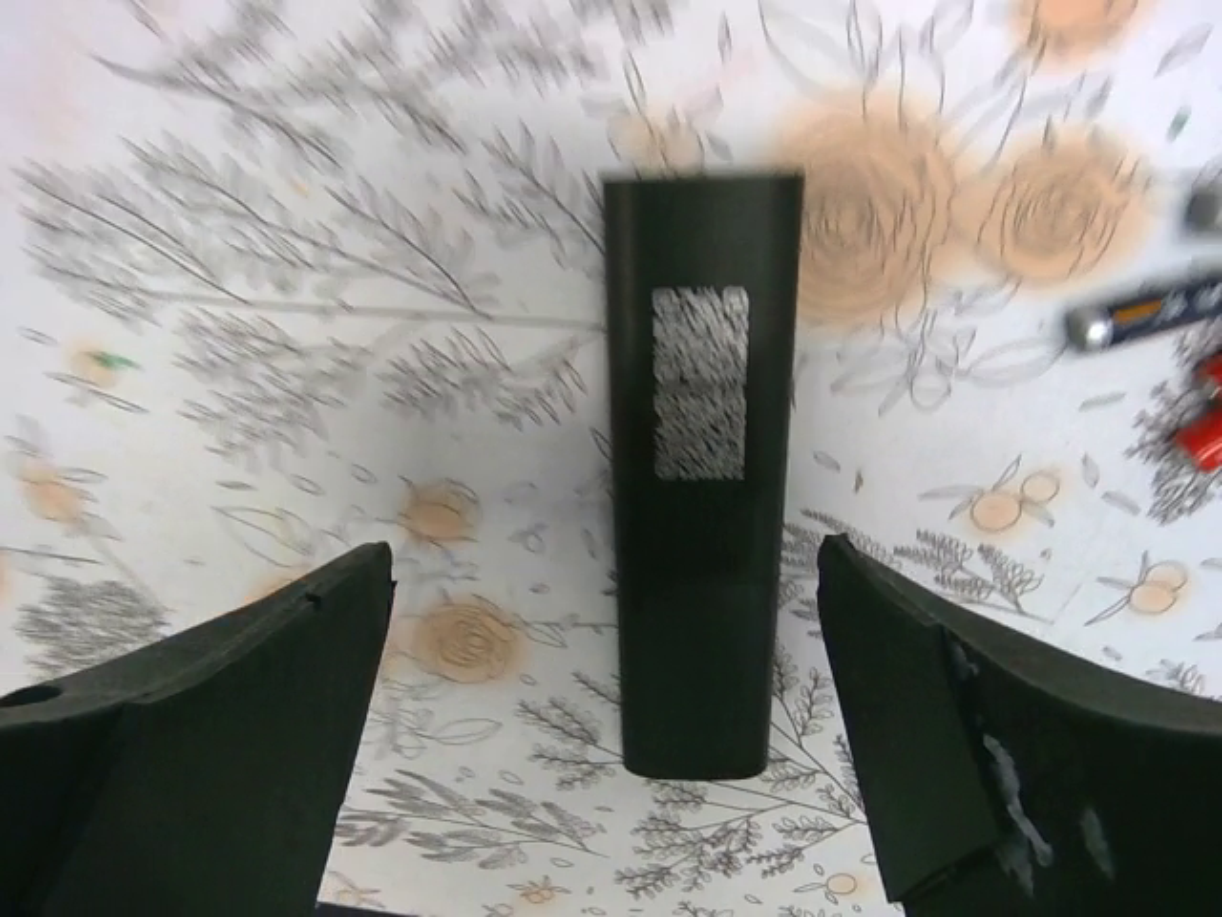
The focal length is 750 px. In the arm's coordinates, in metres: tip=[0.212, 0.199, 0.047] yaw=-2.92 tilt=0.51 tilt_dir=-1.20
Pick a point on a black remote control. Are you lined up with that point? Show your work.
Black remote control: pixel (701, 478)
Going straight down, the gripper lands at: (614, 515)
Offset right in the picture ≈ 0.020 m
Offset up in the picture ≈ 0.011 m
Picture right, in the arm's axes = (cos(yaw), sin(yaw)) = (cos(-2.92), sin(-2.92)) = (-0.976, -0.220)
Picture up, in the arm's axes = (-sin(yaw), cos(yaw)) = (0.220, -0.976)
Move = offset right × picture right + offset up × picture up = 0.020 × (-0.976, -0.220) + 0.011 × (0.220, -0.976) = (-0.017, -0.015) m
New position = tip + move = (0.212, 0.199) + (-0.017, -0.015) = (0.195, 0.184) m
Distance to move = √((-0.017)² + (-0.015)²) = 0.023 m
Lined up (within 0.02 m)? 0.023 ≥ 0.02, so no
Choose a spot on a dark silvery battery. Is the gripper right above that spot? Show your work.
Dark silvery battery: pixel (1146, 312)
Going straight down, the gripper lands at: (614, 515)
Offset right in the picture ≈ 0.109 m
Offset up in the picture ≈ 0.046 m
Picture right, in the arm's axes = (cos(yaw), sin(yaw)) = (cos(-2.92), sin(-2.92)) = (-0.976, -0.220)
Picture up, in the arm's axes = (-sin(yaw), cos(yaw)) = (0.220, -0.976)
Move = offset right × picture right + offset up × picture up = 0.109 × (-0.976, -0.220) + 0.046 × (0.220, -0.976) = (-0.096, -0.069) m
New position = tip + move = (0.212, 0.199) + (-0.096, -0.069) = (0.116, 0.130) m
Distance to move = √((-0.096)² + (-0.069)²) = 0.118 m
Lined up (within 0.02 m)? 0.118 ≥ 0.02, so no
